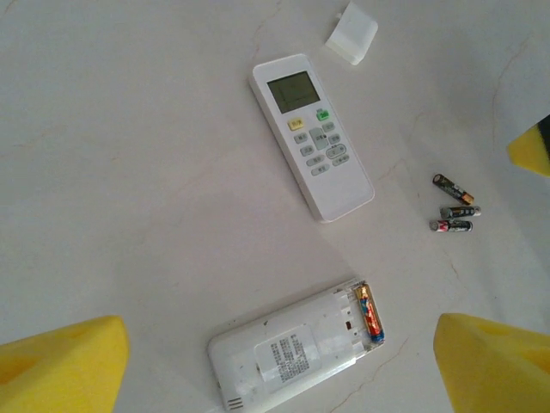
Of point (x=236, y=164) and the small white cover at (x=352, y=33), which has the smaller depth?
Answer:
Point (x=236, y=164)
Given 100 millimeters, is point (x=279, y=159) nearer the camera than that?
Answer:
No
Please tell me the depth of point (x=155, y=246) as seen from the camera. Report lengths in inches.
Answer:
~8.6 inches
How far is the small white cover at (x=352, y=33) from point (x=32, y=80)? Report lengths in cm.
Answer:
~25.1 centimeters
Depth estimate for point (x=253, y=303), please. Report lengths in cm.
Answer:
~23.5 centimeters
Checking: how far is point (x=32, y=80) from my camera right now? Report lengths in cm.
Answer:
~21.0 centimeters
